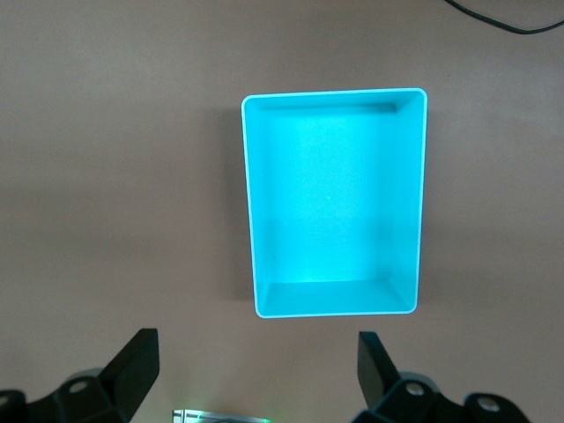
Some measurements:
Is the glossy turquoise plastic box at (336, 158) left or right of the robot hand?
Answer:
Looks like right.
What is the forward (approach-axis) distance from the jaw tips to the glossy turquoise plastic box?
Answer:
About 16.0 inches.
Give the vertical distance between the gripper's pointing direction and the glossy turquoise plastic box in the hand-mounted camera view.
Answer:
Just 4.0 inches up.
